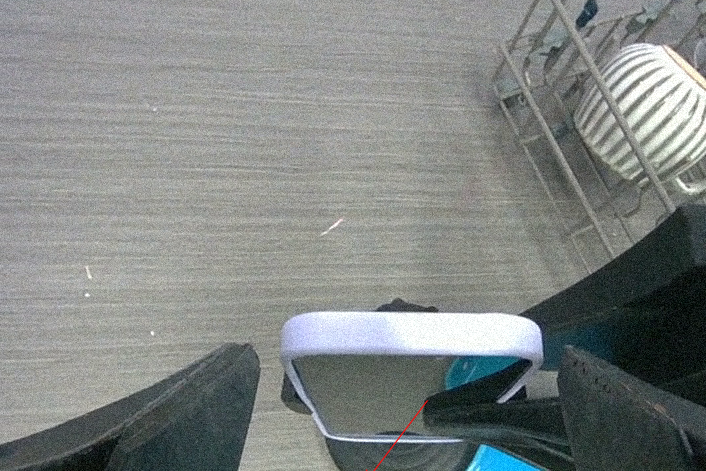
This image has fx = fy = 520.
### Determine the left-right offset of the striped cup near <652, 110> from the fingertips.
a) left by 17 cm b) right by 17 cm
b) right by 17 cm

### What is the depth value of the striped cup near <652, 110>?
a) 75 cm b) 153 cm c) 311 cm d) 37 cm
d) 37 cm

